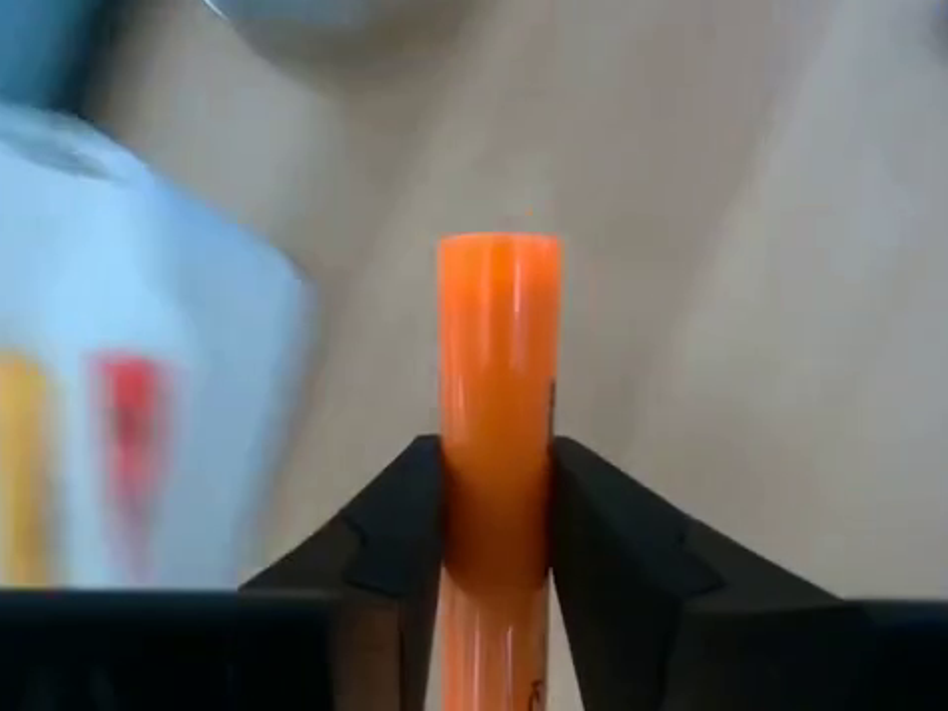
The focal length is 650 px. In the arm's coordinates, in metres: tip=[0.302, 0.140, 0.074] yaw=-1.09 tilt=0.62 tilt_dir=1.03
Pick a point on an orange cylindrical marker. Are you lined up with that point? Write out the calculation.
Orange cylindrical marker: pixel (497, 382)
Going straight down, the gripper lands at: (495, 471)
Error right in the image ≈ 0.006 m
Error up in the image ≈ 0.012 m
Image right, in the arm's axes = (cos(yaw), sin(yaw)) = (cos(-1.09), sin(-1.09)) = (0.462, -0.887)
Image up, in the arm's axes = (-sin(yaw), cos(yaw)) = (0.887, 0.462)
Move = error right × image right + error up × image up = 0.006 × (0.462, -0.887) + 0.012 × (0.887, 0.462) = (0.013, 0.000) m
New position = tip + move = (0.302, 0.140) + (0.013, 0.000) = (0.315, 0.140) m
Length of the move = √(0.013² + 0.000²) = 0.013 m
Lined up (within 0.02 m)? 0.013 < 0.02, so yes
